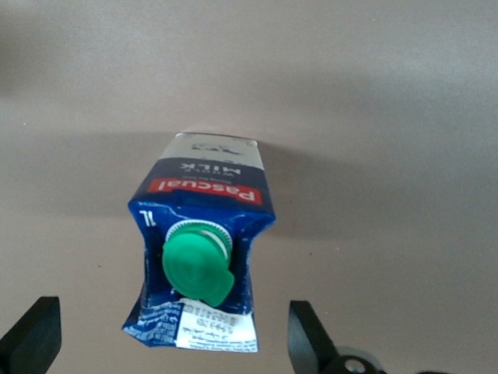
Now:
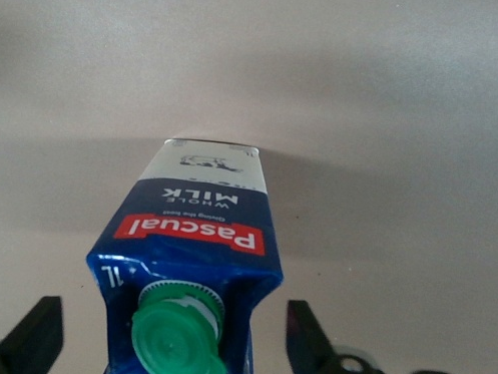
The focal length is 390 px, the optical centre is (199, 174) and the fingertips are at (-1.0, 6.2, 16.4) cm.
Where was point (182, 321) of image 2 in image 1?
[201, 246]
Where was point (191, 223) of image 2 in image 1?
[205, 183]
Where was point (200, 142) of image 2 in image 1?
[207, 135]
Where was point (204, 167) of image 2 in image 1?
[212, 151]
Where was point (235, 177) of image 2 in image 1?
[238, 158]
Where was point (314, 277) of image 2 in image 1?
[306, 256]
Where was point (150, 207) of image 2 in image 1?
[172, 174]
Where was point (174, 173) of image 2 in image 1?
[188, 154]
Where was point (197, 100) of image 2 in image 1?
[204, 100]
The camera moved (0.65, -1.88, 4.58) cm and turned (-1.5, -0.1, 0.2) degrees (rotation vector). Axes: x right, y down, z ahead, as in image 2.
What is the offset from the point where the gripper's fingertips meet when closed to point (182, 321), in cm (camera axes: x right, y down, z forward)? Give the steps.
Match in image 1: (201, 246)
Lens distortion: small
Corrected for the turn = (201, 246) rotated by (1.5, 0.1, -0.2) degrees = (202, 235)
Shift in y = 235 - 321 = -86 px
Pixels from centre = 235 - 174 = 61 px
Depth = (focal length * move down - pixels from centre * move ahead) / shift = (390 * (-1.88) - 61 * 4.58) / (-86) = (-733.2 - 279.38) / (-86) = -1012.58 / (-86) = 11.8 cm
Right of the camera = (x - centre x) * depth / focal length = (182 - 199) * 11.8 / 390 = -0.5 cm
Down from the camera = (y - centre y) * depth / focal length = (321 - 174) * 11.8 / 390 = 4.4 cm
Offset = (right, down, depth) - fingertips = (-0.5, 4.4, 11.8) - (-1.0, 6.2, 16.4) = (0.5, -1.8, -4.6) cm
Between the fingers? no
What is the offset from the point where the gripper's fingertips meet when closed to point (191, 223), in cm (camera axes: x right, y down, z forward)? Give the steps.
Match in image 1: (205, 183)
Lens distortion: small
Corrected for the turn = (205, 183) rotated by (1.5, 0.1, -0.2) degrees = (206, 173)
Shift in y = 173 - 223 = -50 px
Pixels from centre = 173 - 174 = -1 px
Depth = (focal length * move down - pixels from centre * move ahead) / shift = (390 * (-1.88) - (-1) * 4.58) / (-50) = (-733.2 - (-4.58)) / (-50) = -728.62 / (-50) = 14.6 cm
Right of the camera = (x - centre x) * depth / focal length = (191 - 199) * 14.6 / 390 = -0.3 cm
Down from the camera = (y - centre y) * depth / focal length = (223 - 174) * 14.6 / 390 = 1.8 cm
Offset = (right, down, depth) - fingertips = (-0.3, 1.8, 14.6) - (-1.0, 6.2, 16.4) = (0.7, -4.4, -1.8) cm
Between the fingers? no
